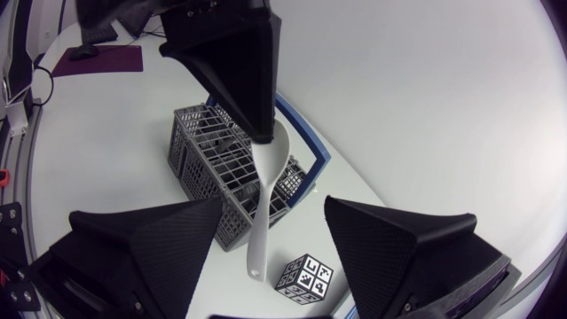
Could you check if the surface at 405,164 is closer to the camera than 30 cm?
Nope.
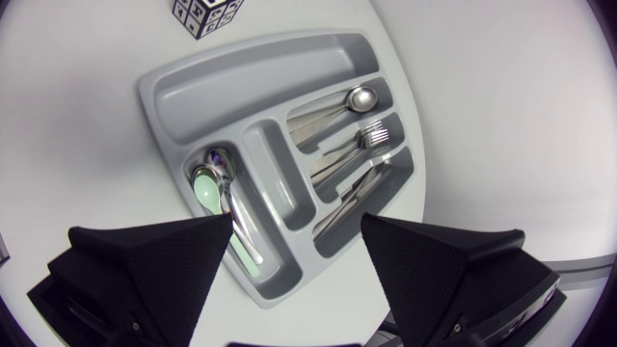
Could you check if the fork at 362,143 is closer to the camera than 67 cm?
Yep.
